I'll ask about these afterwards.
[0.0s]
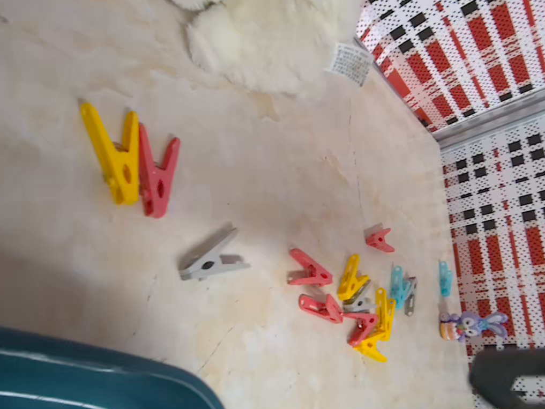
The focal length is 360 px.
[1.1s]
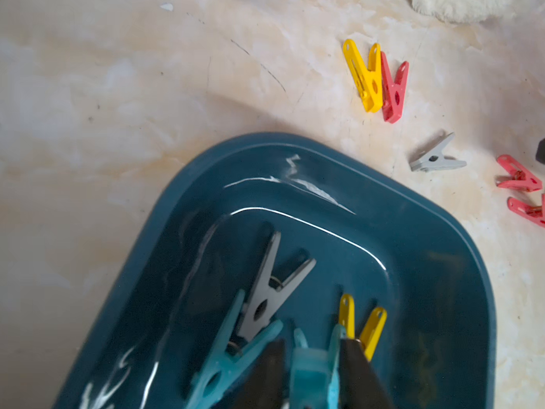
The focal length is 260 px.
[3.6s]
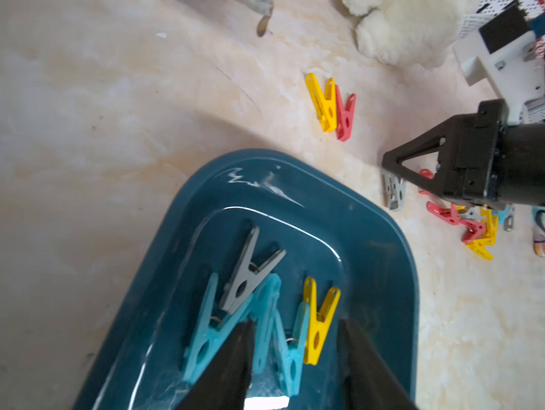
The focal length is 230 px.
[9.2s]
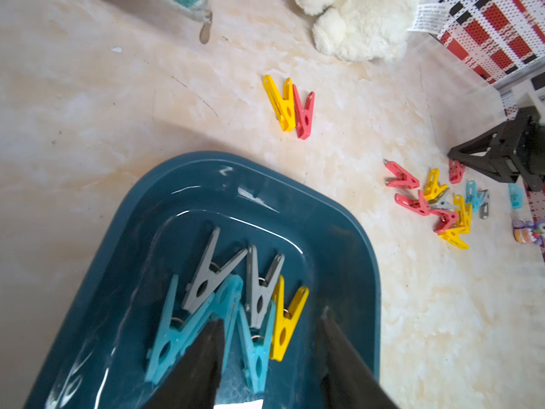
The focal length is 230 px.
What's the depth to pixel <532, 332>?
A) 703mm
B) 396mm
B)

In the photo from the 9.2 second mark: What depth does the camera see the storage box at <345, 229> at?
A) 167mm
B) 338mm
A)

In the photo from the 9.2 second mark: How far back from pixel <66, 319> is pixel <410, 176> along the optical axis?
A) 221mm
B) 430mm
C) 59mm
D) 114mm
A)

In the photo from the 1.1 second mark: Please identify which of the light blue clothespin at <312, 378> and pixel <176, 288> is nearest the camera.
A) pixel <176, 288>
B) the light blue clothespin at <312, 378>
B)

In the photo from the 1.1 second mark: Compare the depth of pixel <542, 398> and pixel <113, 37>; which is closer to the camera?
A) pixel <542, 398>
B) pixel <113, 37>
B)

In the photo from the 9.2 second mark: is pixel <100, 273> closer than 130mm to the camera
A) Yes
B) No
A)

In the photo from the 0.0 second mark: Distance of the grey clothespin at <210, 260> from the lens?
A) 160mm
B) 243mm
B)

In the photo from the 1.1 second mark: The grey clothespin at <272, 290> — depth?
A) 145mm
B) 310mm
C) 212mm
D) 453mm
A)

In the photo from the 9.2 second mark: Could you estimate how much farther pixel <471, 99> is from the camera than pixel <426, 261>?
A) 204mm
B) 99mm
A)

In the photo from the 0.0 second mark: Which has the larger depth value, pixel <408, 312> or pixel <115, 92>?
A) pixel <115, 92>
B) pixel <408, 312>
B)

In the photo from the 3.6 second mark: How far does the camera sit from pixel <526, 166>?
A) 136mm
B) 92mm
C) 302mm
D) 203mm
A)

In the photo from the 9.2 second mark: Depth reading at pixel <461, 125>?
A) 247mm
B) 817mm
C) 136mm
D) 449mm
D)

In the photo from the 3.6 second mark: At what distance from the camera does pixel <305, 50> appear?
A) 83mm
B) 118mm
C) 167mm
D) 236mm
D)

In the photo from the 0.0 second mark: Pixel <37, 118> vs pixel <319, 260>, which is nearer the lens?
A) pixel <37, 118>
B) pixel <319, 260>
A)

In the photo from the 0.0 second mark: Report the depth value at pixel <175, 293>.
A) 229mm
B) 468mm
A)

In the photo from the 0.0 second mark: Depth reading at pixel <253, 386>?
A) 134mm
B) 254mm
B)

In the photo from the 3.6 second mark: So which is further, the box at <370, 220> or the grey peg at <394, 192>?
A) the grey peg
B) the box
A)

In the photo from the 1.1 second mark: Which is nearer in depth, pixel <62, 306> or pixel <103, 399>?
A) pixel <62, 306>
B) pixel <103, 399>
B)

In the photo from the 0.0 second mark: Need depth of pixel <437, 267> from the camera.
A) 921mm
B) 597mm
B)

